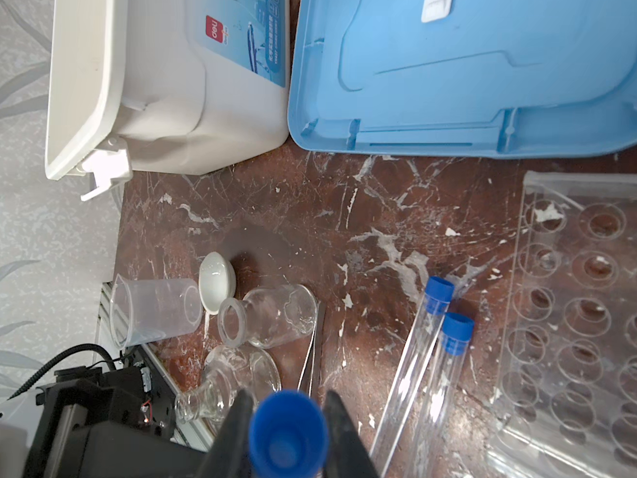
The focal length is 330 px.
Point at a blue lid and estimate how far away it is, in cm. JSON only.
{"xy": [286, 426], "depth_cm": 7.2}
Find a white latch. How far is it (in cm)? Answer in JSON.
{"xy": [105, 162], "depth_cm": 26.6}
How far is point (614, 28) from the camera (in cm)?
15.6
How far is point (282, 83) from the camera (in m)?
0.309
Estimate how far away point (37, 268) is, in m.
0.681
